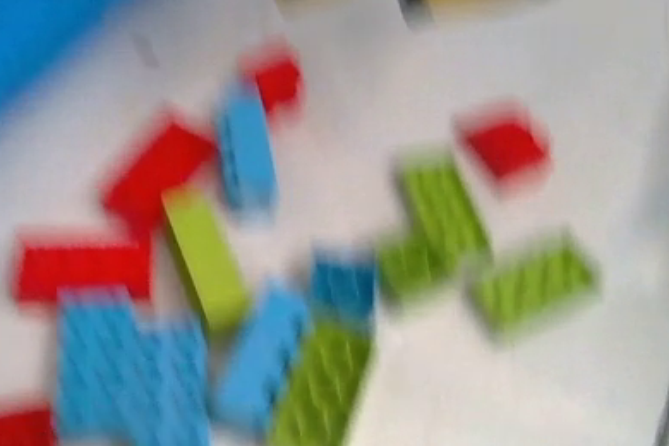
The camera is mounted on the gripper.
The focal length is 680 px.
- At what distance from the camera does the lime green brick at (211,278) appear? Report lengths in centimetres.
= 30.2
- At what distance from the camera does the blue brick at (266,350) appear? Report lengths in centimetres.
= 28.7
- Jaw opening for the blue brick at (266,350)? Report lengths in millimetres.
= 25
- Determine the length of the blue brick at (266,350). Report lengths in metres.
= 0.064
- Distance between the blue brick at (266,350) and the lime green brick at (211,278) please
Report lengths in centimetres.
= 4.1
